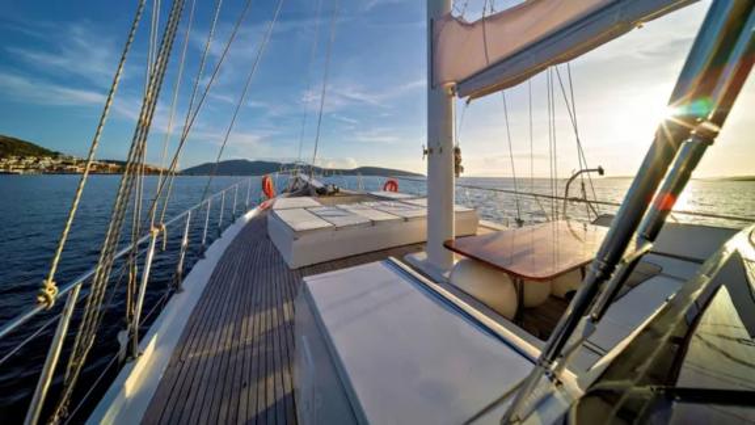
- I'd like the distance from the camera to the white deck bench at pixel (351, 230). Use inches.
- 171.6in
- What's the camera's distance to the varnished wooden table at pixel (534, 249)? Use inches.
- 102.2in
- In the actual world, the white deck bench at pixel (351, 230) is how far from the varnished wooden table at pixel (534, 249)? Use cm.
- 239.1cm
